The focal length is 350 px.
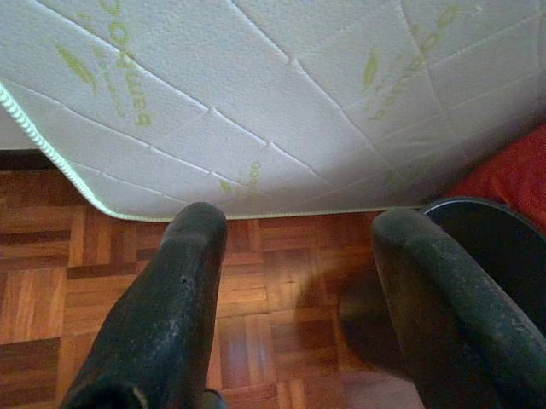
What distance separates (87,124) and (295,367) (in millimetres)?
559

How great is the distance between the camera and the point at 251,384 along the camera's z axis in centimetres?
65.5

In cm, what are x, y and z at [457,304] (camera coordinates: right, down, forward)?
(3.3, 1.8, 6.4)

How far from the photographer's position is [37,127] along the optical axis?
0.374m

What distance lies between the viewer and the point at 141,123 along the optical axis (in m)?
0.389

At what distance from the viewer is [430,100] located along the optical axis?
16.38 inches

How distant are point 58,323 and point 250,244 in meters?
0.387

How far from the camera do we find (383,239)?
0.314ft

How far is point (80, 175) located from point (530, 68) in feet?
1.894

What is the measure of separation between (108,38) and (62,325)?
1.860ft

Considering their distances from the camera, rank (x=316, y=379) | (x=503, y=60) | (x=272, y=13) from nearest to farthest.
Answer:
(x=272, y=13)
(x=503, y=60)
(x=316, y=379)

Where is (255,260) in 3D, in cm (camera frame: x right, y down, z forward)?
(-4.5, 12.0, 74.7)

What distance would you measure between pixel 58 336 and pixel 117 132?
1.474 feet

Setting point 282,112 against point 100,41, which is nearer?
point 100,41

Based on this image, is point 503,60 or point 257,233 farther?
point 257,233

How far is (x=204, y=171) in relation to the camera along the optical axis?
1.706ft

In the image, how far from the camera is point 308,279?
2.449 feet

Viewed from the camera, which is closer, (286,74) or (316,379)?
(286,74)

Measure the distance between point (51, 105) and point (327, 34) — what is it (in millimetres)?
275

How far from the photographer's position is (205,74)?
327 mm

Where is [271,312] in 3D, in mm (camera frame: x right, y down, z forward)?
(-10, 221, 713)

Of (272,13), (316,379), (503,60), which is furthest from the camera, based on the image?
(316,379)

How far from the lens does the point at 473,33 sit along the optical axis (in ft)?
1.064
